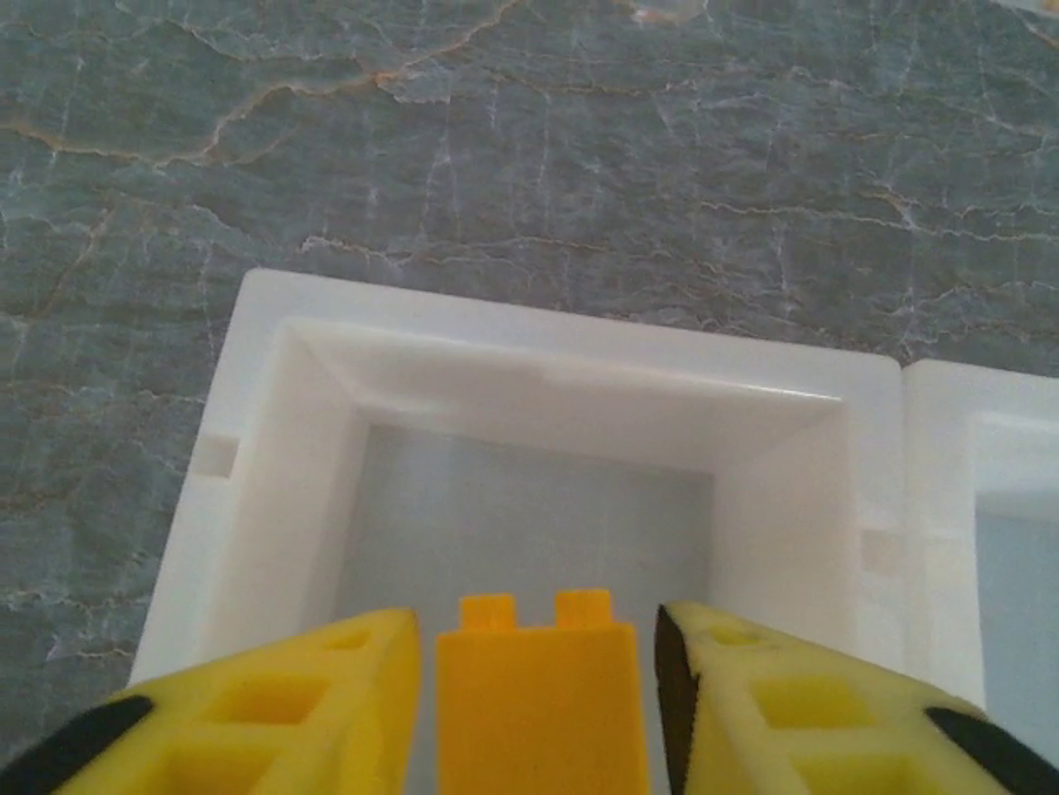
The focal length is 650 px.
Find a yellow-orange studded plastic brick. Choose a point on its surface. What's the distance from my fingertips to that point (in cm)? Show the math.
Where the fingertips would meet: at (529, 640), depth ~ 9.4 cm
Yellow-orange studded plastic brick: at (538, 703), depth ~ 9.5 cm
Forward = object depth - fingertip depth = 9.5 - 9.4 = 0.1 cm
Right of the fingertips ~ 0.1 cm
Down from the fingertips ~ 1.0 cm
Distance = sqrt(forward**2 + right**2 + down**2) = sqrt(0.1**2 + 0.1**2 + 1.0**2) = 1.0 cm
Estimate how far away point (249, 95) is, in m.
0.22
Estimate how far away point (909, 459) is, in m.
0.11
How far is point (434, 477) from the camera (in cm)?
18.4
